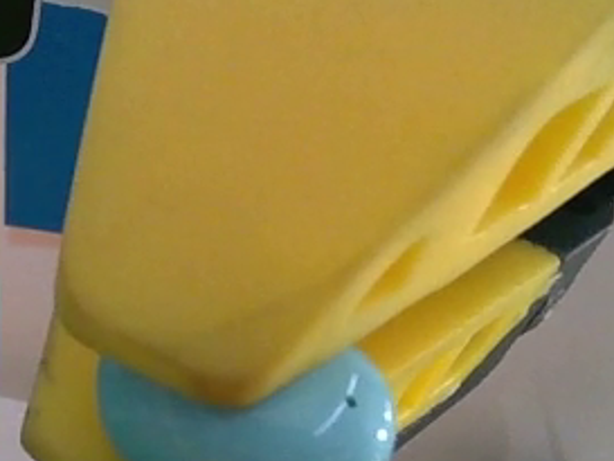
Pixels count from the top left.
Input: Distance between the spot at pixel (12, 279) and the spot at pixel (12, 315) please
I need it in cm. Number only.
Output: 3.5
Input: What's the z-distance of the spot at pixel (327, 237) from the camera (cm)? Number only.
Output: 5.1
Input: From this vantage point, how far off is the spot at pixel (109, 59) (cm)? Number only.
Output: 5.4
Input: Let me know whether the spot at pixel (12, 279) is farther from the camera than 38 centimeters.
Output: yes
